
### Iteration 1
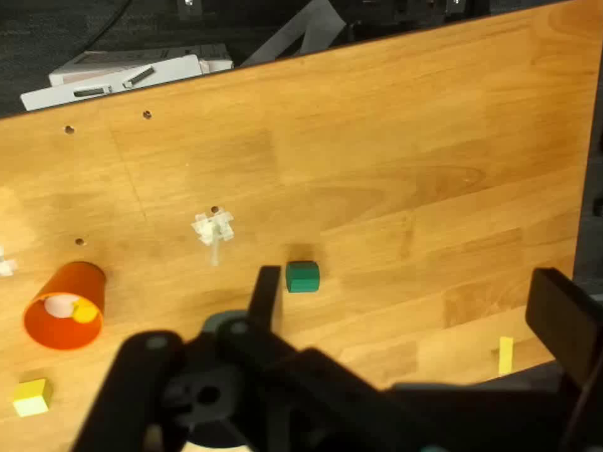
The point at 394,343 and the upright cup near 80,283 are 45 cm apart.
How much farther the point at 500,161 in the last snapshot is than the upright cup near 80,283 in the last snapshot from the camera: 10 cm.
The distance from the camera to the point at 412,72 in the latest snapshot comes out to 53 cm.

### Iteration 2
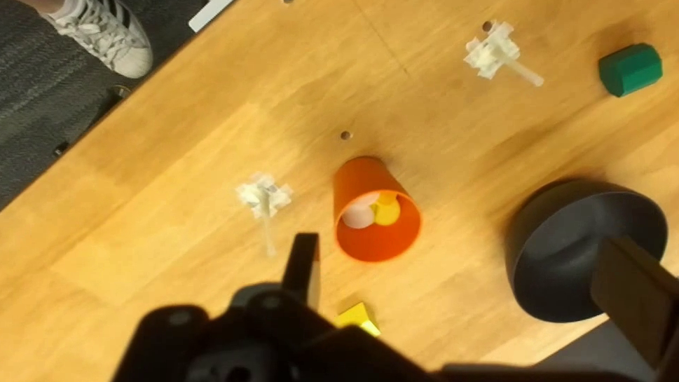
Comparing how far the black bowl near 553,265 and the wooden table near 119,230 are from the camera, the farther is the black bowl.

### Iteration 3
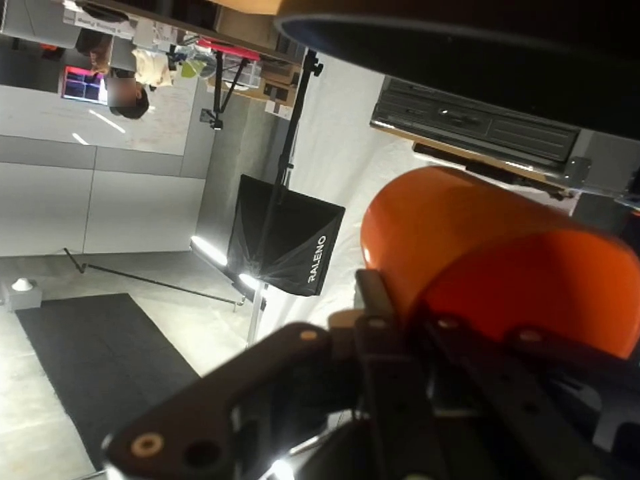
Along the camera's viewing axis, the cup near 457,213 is 15 cm out.
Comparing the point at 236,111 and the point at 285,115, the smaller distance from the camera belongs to the point at 285,115.
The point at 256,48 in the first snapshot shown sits 117 cm from the camera.
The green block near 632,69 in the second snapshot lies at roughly 44 cm from the camera.

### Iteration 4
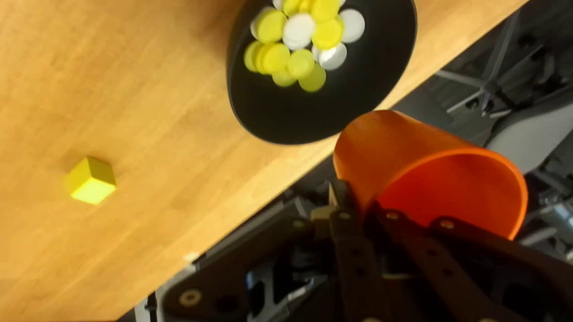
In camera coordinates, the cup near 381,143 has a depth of 16 cm.

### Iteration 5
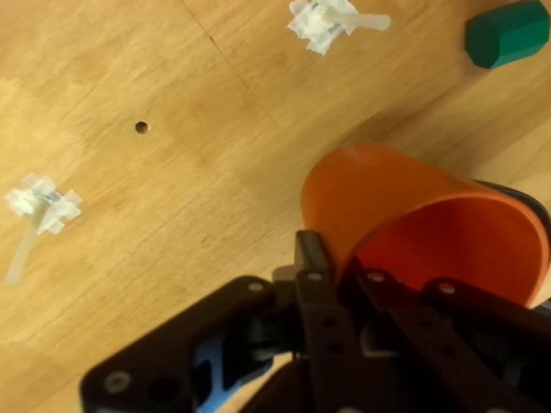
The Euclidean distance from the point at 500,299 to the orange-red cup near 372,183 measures 6 cm.
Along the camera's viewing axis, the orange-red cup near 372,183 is 16 cm out.
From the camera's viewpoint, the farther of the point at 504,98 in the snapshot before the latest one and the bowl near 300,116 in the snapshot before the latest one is the point at 504,98 in the snapshot before the latest one.
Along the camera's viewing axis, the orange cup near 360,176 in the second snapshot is 46 cm out.
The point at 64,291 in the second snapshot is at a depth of 53 cm.
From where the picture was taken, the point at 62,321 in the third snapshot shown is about 410 cm away.
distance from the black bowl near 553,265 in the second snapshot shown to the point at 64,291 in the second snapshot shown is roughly 53 cm
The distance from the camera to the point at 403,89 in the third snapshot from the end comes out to 170 cm.
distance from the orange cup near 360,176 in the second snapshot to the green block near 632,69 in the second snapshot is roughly 26 cm
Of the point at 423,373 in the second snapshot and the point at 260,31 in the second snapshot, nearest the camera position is the point at 423,373 in the second snapshot.
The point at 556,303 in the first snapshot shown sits 14 cm from the camera.
